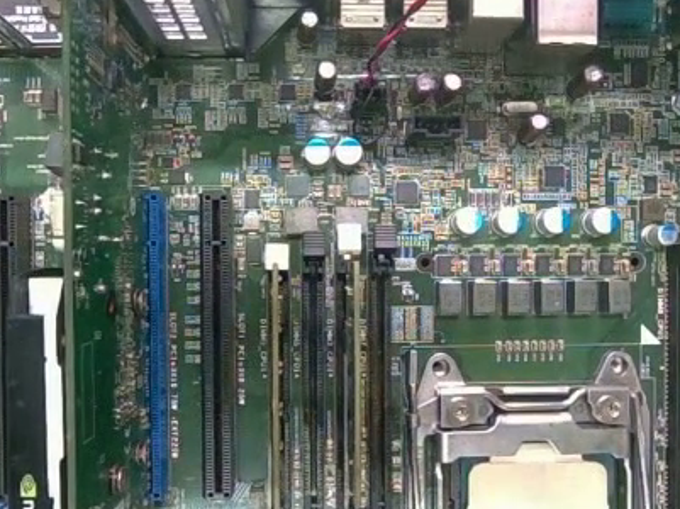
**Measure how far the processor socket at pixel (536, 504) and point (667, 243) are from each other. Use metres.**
0.088 metres

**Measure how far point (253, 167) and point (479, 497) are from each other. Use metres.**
0.121 metres

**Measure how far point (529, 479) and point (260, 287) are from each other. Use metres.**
0.100 metres

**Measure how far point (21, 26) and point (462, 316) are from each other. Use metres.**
0.151 metres

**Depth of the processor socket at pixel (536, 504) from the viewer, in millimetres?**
199 millimetres

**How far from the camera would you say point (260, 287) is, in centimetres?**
20.4 centimetres

